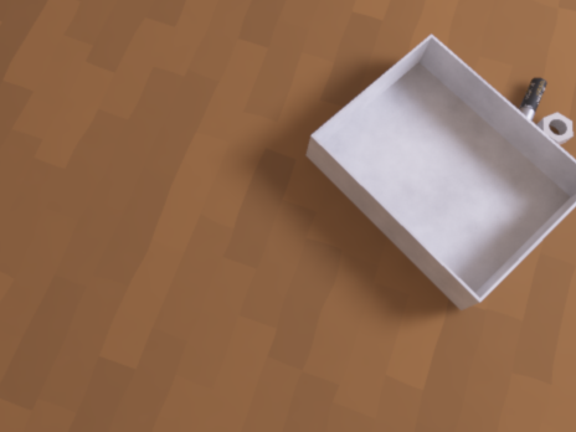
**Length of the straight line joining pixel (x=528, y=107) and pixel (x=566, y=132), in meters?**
0.040

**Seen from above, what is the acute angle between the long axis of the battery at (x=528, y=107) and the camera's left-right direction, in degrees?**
63

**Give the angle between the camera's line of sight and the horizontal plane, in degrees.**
72

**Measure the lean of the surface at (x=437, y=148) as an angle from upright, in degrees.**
90

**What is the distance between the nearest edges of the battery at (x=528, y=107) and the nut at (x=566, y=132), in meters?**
0.007

